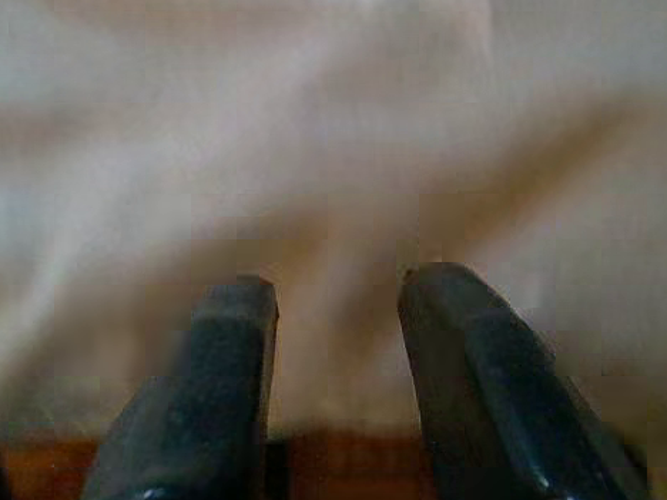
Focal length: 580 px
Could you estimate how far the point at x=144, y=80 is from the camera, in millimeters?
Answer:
122 mm
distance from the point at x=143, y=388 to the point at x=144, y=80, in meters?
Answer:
0.08 m
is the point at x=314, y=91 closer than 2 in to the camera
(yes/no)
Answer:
no
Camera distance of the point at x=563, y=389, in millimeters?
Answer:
63 mm
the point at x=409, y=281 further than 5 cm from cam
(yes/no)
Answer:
yes
